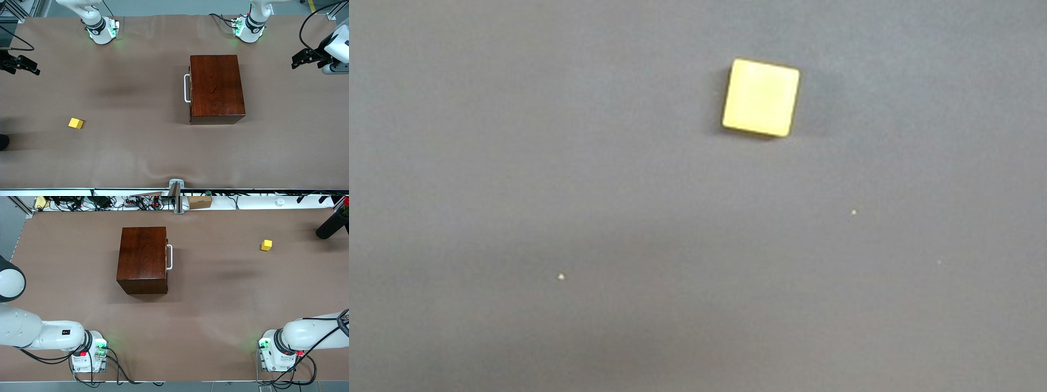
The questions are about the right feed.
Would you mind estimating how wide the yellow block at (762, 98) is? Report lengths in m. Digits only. 0.053
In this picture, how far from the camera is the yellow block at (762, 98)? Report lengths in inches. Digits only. 21.4
